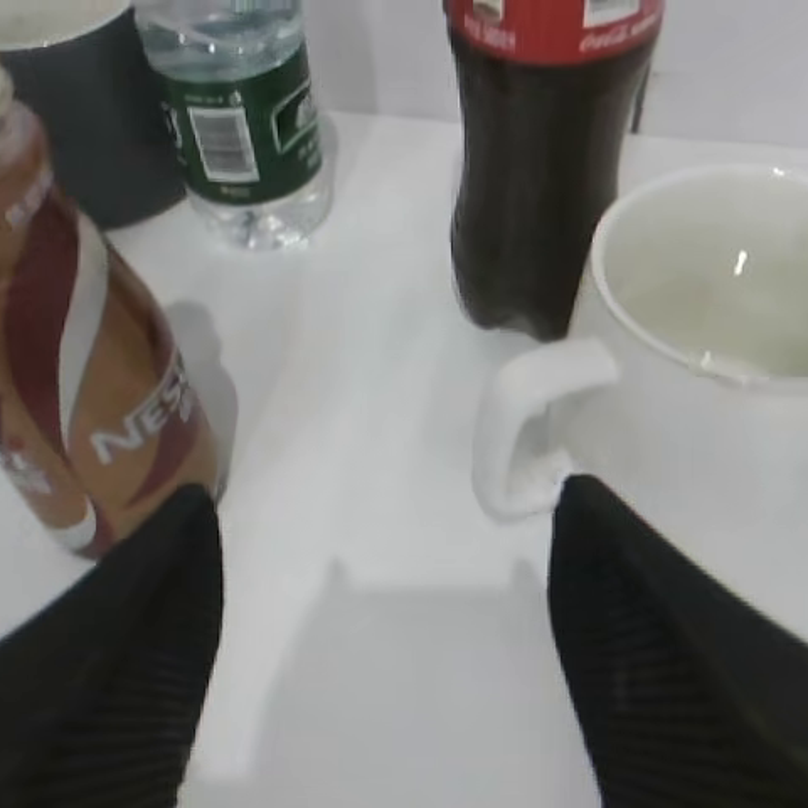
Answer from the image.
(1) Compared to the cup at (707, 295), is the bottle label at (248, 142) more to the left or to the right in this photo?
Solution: left
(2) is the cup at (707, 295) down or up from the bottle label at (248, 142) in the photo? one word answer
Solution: down
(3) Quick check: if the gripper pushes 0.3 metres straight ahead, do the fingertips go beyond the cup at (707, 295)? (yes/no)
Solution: Yes
